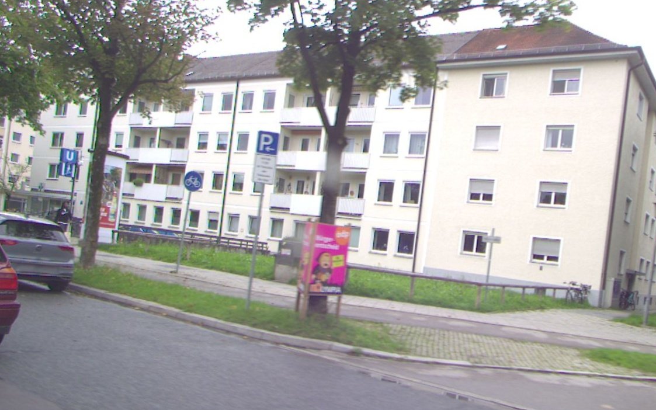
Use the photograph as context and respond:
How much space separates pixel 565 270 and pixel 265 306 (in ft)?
69.6

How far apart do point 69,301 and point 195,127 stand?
1475 inches

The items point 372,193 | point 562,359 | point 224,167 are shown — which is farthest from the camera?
point 224,167

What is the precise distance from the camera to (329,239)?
34.0 ft

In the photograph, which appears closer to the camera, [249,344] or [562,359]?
[249,344]

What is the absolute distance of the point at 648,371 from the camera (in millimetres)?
9875

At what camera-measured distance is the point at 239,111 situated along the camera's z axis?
45442mm

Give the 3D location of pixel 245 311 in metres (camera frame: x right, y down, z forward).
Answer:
(-1.50, 1.92, 10.96)

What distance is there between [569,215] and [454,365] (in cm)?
2237

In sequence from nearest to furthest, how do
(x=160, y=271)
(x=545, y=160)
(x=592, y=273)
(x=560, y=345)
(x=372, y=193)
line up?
(x=560, y=345) < (x=160, y=271) < (x=592, y=273) < (x=545, y=160) < (x=372, y=193)

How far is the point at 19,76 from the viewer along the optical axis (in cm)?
2061

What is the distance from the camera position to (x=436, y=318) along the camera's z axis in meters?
13.6

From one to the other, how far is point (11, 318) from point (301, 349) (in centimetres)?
430

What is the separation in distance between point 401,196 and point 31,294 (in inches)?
1189

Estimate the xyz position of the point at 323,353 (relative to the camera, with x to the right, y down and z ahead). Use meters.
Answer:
(-0.06, 2.23, 8.99)

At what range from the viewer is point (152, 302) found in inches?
471

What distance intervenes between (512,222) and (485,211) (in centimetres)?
179

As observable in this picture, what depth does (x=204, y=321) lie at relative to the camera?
10.6 m

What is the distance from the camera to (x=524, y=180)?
3033 centimetres

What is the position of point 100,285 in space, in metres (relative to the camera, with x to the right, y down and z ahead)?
(-4.92, 1.75, 13.58)

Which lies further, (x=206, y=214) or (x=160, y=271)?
(x=206, y=214)

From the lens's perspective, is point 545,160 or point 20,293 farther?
point 545,160

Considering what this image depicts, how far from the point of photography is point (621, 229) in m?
29.5
